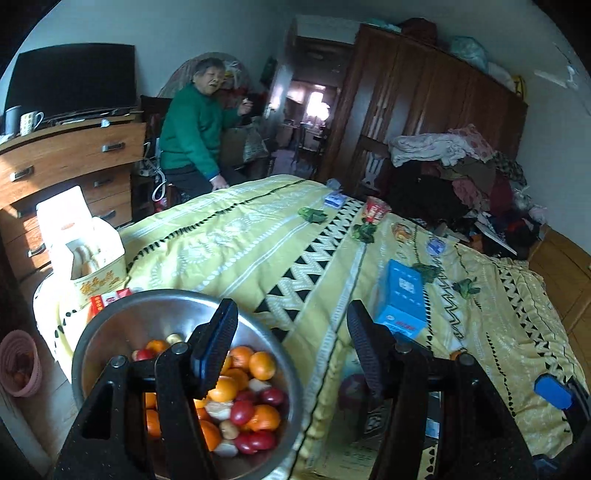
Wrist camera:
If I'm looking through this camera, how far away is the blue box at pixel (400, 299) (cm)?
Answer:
34.2 centimeters.
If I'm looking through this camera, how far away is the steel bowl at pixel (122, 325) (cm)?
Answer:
23.0 centimeters.
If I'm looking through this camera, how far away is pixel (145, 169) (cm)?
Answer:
103.8 centimeters.
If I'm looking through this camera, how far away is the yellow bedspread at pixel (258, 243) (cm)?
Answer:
62.8 centimeters.
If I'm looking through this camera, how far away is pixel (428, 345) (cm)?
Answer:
45.8 centimeters.
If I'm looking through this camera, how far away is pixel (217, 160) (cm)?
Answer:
125.3 centimeters.
